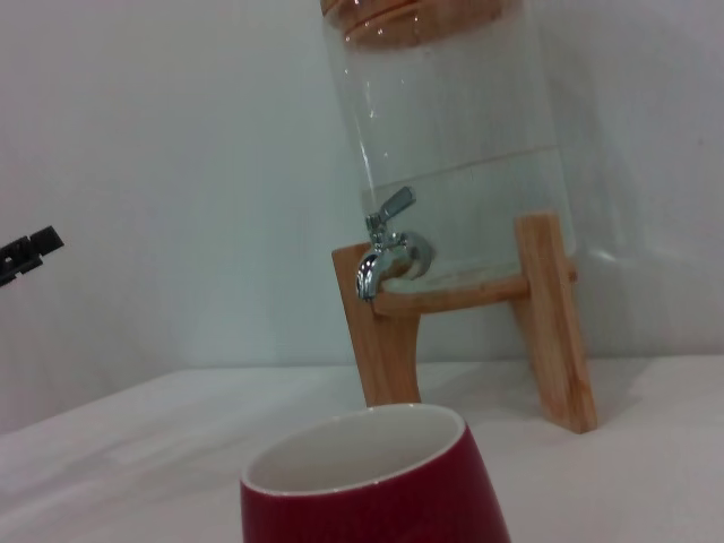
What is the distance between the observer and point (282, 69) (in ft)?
2.418

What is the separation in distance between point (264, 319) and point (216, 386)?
3.86 inches

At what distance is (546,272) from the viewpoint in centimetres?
42.5

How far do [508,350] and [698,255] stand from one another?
192 millimetres

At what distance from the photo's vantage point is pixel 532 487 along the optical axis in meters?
0.376

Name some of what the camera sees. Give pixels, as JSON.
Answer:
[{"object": "glass water jar", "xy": [453, 148]}]

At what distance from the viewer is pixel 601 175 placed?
554 mm

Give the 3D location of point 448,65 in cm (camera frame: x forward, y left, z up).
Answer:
(44.7, -5.1, 13.7)

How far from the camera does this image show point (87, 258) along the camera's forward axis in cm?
107.5

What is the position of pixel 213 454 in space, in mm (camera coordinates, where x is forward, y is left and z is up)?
(567, 129, -148)

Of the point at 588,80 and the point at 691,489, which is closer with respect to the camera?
the point at 691,489

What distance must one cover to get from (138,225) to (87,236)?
140 mm

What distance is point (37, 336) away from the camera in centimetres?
123.8

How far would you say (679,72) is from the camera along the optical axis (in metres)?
0.504

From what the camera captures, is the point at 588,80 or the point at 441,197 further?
the point at 588,80

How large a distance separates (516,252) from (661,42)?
20.0cm

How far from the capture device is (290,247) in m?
0.793

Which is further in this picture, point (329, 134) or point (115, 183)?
point (115, 183)
